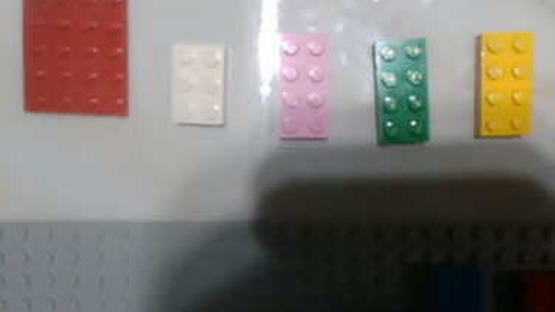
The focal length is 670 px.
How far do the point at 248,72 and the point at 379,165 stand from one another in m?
0.052

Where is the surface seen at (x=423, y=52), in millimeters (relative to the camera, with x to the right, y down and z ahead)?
(46, -32, 210)

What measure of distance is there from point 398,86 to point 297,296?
0.251 ft

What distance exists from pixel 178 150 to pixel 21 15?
0.209 feet

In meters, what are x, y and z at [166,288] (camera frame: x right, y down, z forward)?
(-0.036, 0.044, 0.223)

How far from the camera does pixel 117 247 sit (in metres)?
0.224

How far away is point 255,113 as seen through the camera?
0.722ft

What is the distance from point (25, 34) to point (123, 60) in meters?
0.031

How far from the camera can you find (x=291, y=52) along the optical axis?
0.211 metres

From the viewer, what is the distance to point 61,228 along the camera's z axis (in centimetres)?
22.4

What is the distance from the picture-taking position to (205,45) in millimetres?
219

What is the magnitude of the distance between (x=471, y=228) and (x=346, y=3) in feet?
0.275

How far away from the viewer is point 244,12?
8.60 inches

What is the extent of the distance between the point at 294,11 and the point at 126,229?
8.9 centimetres

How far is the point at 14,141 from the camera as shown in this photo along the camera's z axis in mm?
223

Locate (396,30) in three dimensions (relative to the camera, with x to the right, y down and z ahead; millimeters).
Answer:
(39, -40, 217)

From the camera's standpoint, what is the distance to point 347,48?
21.8cm

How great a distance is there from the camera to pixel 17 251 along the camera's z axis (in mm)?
225
